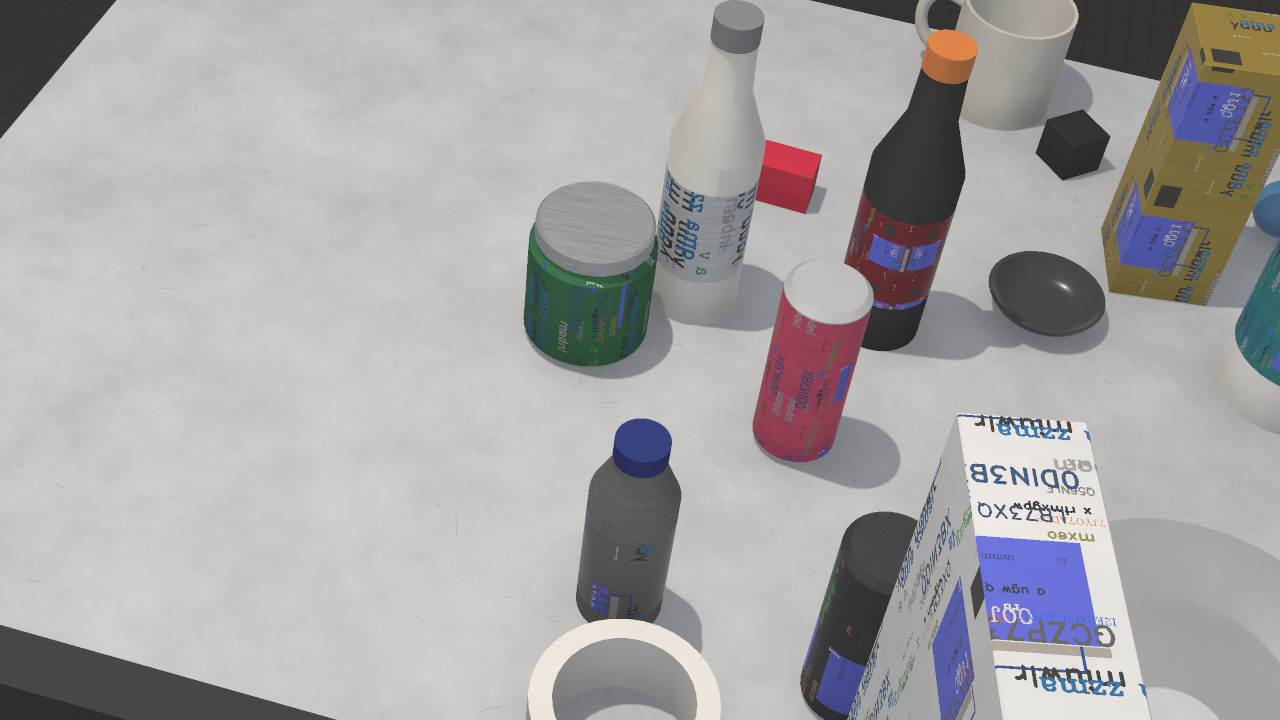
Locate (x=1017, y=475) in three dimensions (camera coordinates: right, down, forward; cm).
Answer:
(15.0, 4.6, 67.2)

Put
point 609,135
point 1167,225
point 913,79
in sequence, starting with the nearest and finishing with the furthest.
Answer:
1. point 1167,225
2. point 609,135
3. point 913,79

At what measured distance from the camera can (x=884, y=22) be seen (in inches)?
55.20

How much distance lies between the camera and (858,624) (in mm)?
865

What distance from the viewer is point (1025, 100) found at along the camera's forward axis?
1.299 meters

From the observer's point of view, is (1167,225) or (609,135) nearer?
(1167,225)

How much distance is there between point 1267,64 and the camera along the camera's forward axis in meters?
1.062

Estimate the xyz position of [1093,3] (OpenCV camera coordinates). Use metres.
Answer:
(0.750, -0.590, 2.794)

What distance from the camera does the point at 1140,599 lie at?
1013 millimetres

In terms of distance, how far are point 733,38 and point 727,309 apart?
22.0cm

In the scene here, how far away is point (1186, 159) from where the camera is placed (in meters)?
1.110

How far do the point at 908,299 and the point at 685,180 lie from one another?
0.172 meters

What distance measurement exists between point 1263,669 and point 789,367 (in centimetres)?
32.7

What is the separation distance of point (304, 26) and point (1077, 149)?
601mm

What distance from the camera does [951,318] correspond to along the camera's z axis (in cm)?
116.8

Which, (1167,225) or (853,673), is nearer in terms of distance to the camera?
(853,673)

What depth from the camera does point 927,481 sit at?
106.5 cm
